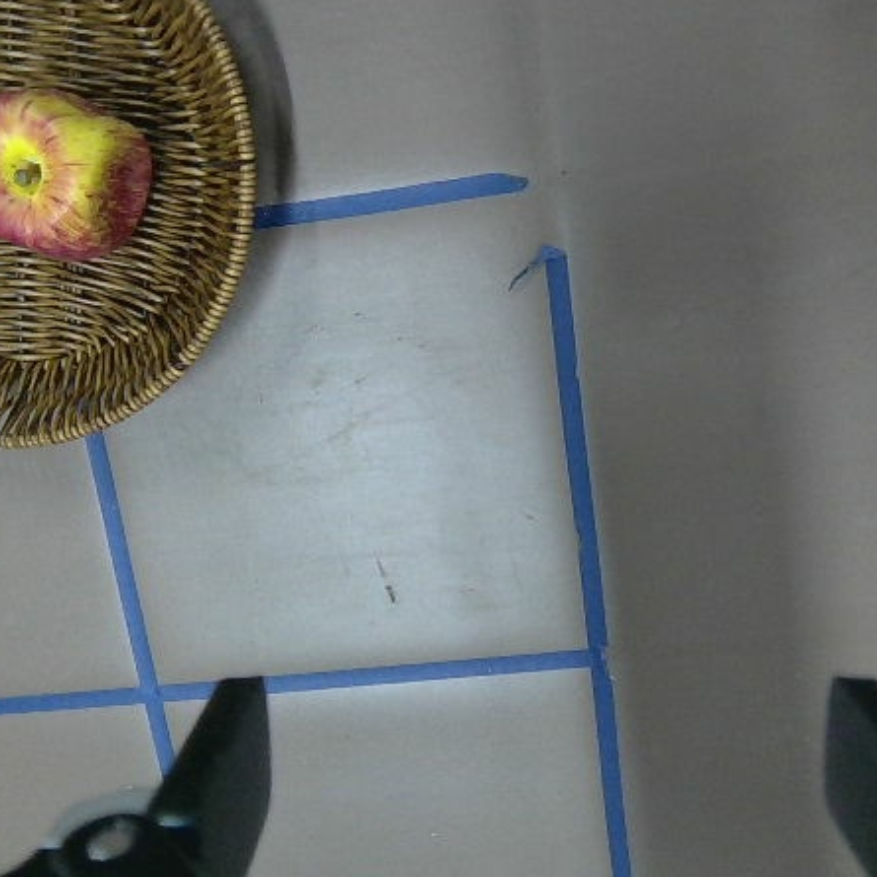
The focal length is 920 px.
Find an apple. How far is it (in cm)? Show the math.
Location: (56, 172)
Edges: (25, 246), (82, 102)
Size in the image = sqrt((82 - 25)**2 + (246 - 102)**2) = 155 px
Real size ~ 6.2 cm
Distance = focal length * real size / size in the image = 920 * 6.2 / 155 = 36.8 cm
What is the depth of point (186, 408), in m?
0.454
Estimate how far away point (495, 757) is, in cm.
48.5
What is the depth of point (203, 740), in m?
0.119
